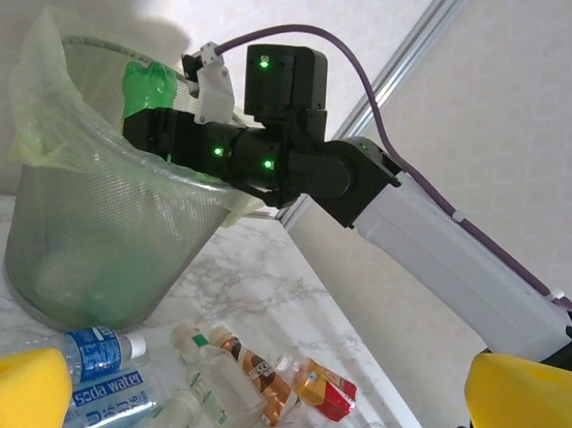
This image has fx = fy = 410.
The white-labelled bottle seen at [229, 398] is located four hundred forty-two millimetres from the end effector's fingertips.
